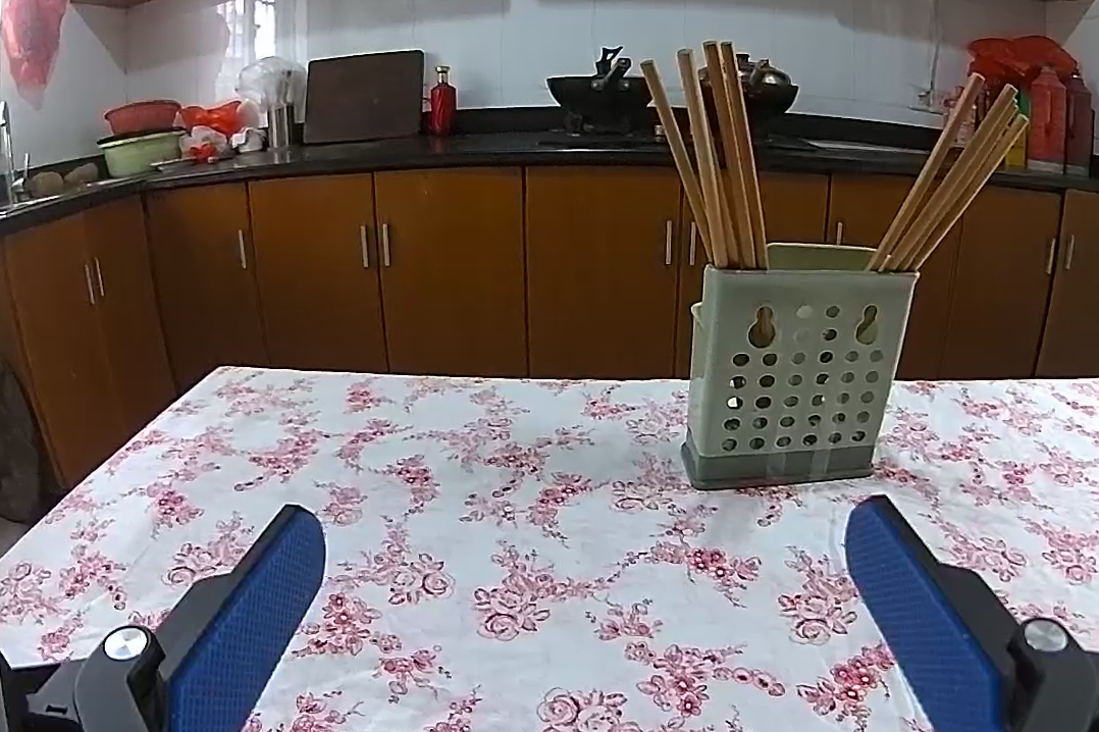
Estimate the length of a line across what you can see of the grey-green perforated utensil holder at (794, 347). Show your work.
Physical size ≈ 15.5 cm
Edges: (791, 481), (808, 243)
Size in pixels = sqrt((808 - 791)^2 + (481 - 243)^2) = 239 px
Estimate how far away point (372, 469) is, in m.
0.395
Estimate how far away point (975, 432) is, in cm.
43.6
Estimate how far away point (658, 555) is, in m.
0.323
